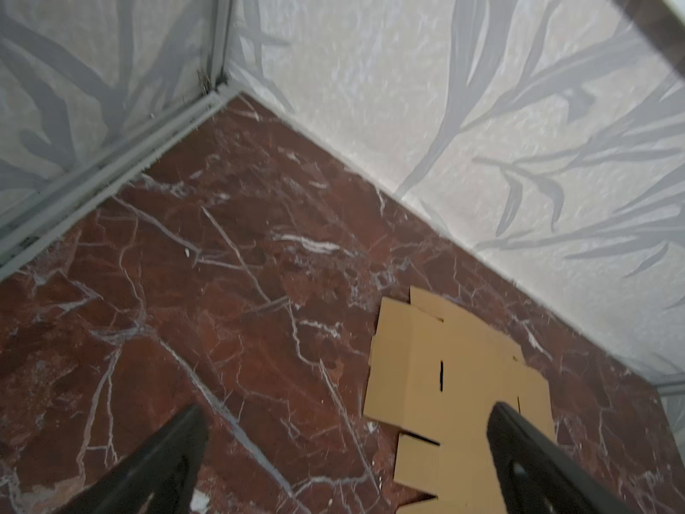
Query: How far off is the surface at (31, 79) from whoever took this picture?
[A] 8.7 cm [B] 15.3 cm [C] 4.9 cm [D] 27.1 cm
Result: [D]
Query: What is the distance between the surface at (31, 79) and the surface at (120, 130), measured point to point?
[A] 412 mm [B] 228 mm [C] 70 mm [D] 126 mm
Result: [D]
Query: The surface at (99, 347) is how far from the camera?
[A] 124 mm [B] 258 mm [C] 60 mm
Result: [B]
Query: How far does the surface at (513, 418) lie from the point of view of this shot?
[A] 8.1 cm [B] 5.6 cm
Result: [A]
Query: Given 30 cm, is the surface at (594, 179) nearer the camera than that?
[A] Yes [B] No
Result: [B]
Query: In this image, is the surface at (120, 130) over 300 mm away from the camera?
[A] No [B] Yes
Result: [B]
